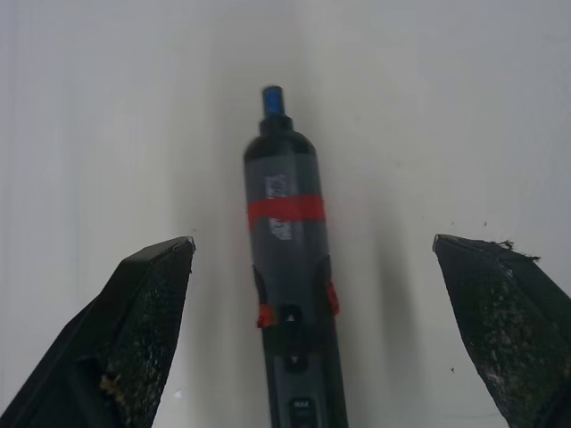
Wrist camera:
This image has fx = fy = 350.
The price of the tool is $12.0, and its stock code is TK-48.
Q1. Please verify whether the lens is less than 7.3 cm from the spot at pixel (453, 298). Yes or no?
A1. no

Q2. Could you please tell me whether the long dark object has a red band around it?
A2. Yes, it does.

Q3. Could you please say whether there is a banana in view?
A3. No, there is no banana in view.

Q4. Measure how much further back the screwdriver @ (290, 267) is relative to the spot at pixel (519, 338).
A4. about 7.5 cm

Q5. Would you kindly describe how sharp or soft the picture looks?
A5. The picture looks somewhat soft and slightly blurry, with little fine detail.

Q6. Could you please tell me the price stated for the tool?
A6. The stated price of the tool is $12.0.

